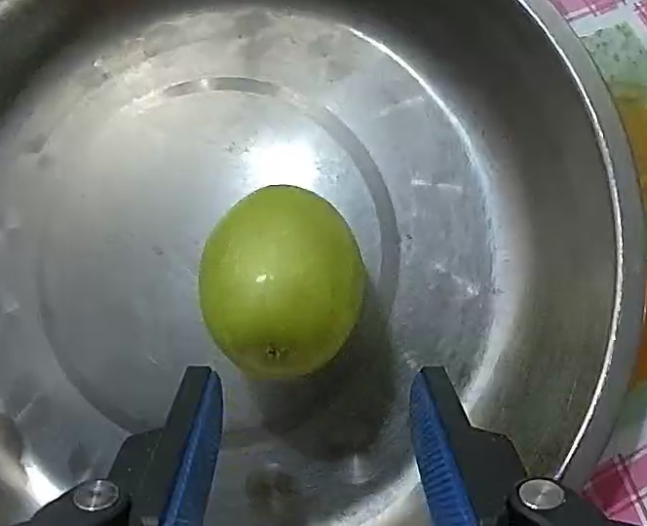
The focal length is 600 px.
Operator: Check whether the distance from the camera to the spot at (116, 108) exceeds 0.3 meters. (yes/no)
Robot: no
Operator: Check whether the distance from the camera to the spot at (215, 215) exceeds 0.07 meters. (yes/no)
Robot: yes
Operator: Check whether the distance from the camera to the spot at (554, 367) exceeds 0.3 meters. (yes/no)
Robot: no
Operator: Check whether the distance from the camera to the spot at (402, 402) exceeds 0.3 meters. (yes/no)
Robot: no
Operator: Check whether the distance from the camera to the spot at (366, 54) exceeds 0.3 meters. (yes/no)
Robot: no
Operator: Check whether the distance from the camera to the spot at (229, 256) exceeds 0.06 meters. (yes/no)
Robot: yes
